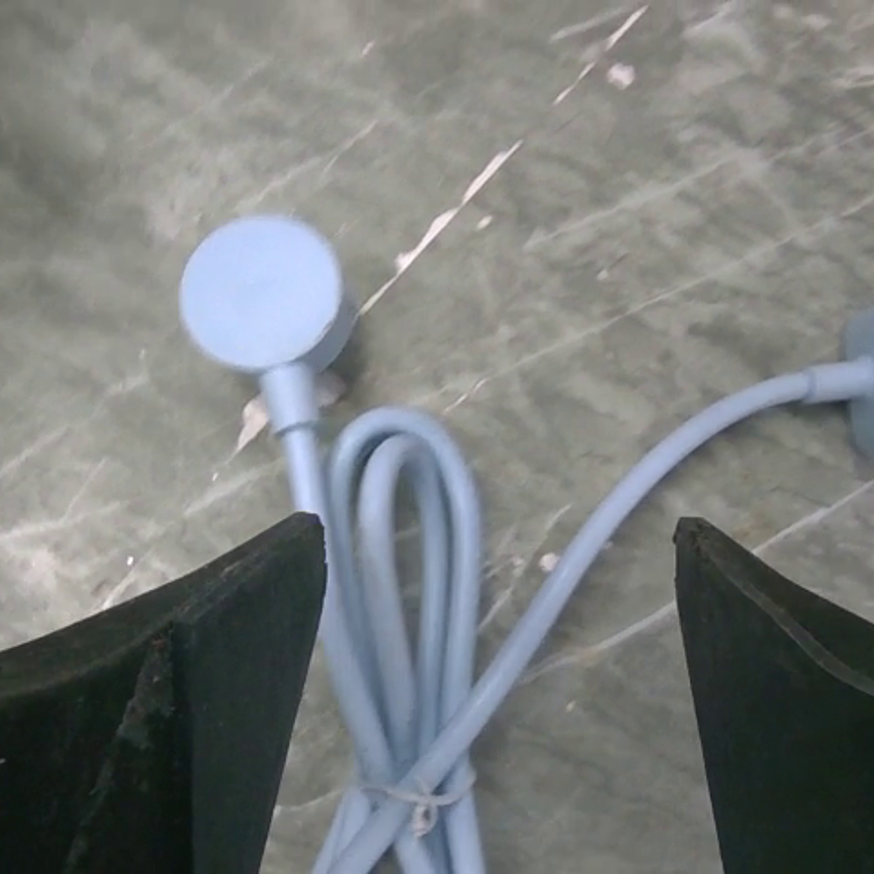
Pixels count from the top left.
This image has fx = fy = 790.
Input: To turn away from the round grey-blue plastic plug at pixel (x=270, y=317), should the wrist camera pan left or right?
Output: Right
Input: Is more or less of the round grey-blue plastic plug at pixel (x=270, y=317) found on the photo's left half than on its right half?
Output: More
